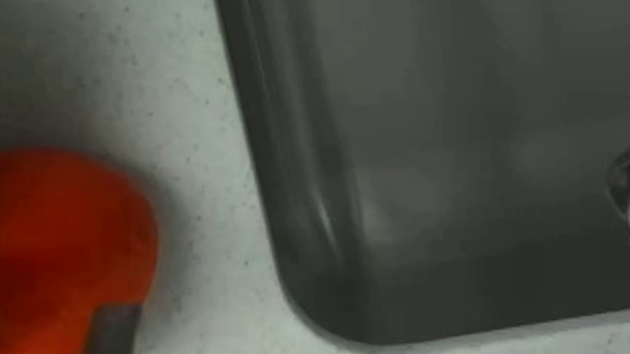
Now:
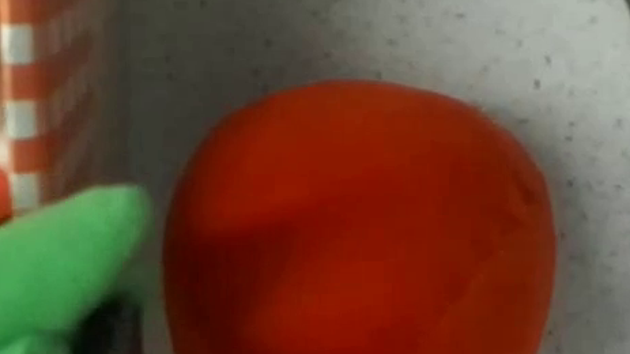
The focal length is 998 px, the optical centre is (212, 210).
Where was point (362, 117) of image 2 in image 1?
[80, 185]
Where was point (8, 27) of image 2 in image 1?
out of view
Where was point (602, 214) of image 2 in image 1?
[212, 235]
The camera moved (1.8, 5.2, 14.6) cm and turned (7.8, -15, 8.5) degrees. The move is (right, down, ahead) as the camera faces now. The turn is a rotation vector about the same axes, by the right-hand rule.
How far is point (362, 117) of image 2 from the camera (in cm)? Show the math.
In image 1: (80, 185)
Lens distortion: small
With the camera's turn undone = (80, 185) rotated by (-7.8, 15, -8.5) degrees = (350, 322)
Disparity in y = 322 - 117 = 205 px
Pixels from centre = 322 - 210 = 112 px
Depth = (focal length * move down - pixels from centre * move ahead) / disparity = (998 * 5.2 - 112 * 14.6) / 205 = (5189.6 - 1635.2) / 205 = 3554.4 / 205 = 17.3 cm
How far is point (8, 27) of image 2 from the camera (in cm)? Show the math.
In image 1: out of view, so can't triangulate
Depth by eye: about 13.4 cm
